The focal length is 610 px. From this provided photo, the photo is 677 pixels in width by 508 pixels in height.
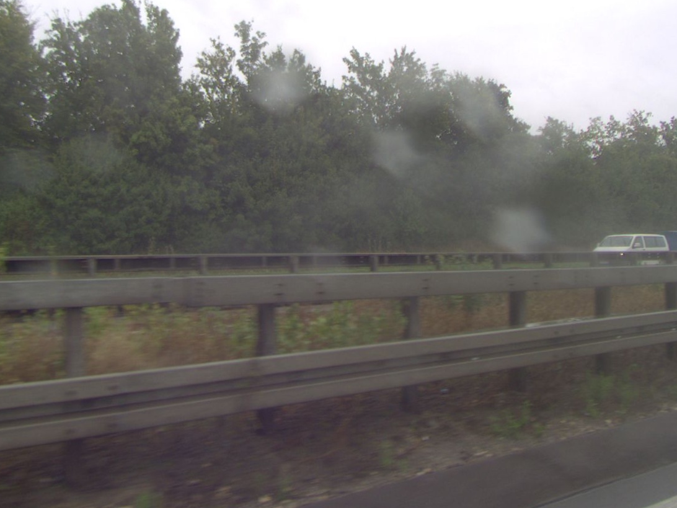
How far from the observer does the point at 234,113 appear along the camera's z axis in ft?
103

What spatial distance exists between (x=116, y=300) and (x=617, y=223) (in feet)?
178

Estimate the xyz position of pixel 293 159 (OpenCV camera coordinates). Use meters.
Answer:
(-2.51, -4.97, 33.20)

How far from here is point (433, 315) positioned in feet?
19.8

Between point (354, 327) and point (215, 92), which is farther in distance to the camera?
point (215, 92)

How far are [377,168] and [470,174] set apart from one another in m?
9.22

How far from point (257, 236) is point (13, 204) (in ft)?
38.1

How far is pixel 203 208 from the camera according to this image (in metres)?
30.6

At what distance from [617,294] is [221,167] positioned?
25860mm

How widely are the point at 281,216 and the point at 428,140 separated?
1421 cm

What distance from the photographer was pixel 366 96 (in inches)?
1659

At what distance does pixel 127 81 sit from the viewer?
98.5 ft

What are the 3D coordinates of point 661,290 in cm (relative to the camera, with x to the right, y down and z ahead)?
(422, 45, 869)

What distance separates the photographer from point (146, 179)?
2799 cm

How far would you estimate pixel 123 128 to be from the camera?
1175 inches

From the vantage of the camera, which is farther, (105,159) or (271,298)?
(105,159)

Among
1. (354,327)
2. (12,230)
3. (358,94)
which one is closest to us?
(354,327)

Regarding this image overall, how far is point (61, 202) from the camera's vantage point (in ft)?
83.7

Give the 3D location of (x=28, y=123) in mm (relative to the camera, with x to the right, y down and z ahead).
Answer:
(-15083, -6087, 27912)

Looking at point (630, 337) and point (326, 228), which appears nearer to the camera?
point (630, 337)

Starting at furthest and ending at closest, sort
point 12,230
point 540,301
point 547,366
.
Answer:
point 12,230
point 540,301
point 547,366

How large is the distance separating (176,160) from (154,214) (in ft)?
9.67

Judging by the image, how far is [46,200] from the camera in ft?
88.1
